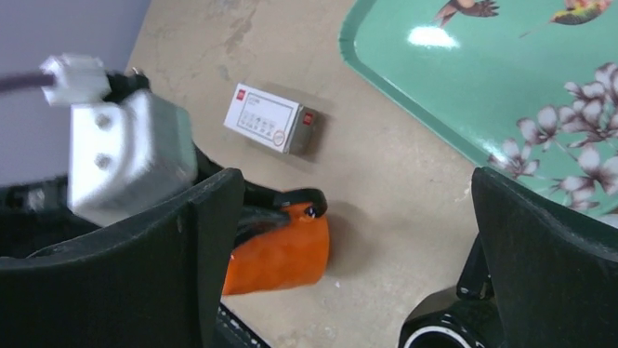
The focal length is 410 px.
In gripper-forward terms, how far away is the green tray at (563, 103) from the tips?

130 mm

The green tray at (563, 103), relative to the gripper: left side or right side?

Right

